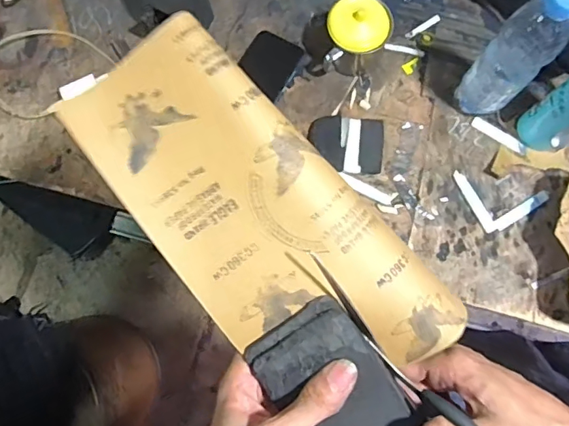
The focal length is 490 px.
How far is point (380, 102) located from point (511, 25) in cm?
20.3

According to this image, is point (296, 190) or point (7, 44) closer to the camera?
point (296, 190)

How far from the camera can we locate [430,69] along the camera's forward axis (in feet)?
2.365

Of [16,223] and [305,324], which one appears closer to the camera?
[305,324]

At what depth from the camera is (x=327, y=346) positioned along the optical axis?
12.11 inches

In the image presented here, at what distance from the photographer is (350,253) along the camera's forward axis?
319mm

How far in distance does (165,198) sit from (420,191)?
457 millimetres

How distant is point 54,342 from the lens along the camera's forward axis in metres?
0.957

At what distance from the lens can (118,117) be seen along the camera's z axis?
0.312 meters

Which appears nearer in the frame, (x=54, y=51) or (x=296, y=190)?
(x=296, y=190)

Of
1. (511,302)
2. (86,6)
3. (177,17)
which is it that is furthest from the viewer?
(86,6)

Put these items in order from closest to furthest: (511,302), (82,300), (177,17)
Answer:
(177,17) < (511,302) < (82,300)

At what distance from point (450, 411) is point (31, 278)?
1.482m

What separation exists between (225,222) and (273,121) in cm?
7.2

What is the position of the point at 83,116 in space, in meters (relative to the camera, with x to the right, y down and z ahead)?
(-0.126, -0.061, 0.305)

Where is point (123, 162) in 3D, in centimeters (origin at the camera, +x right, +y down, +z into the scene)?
(-10.3, -3.3, 31.3)

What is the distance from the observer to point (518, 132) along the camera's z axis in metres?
0.704

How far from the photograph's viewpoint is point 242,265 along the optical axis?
0.319 metres

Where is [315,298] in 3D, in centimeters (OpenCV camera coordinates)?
(2.0, 5.6, 31.9)

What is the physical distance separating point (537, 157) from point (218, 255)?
0.563 meters

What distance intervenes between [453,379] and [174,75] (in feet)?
0.921

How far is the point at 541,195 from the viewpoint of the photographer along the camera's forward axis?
68.5cm

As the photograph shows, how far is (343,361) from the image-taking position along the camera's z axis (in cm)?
30.4
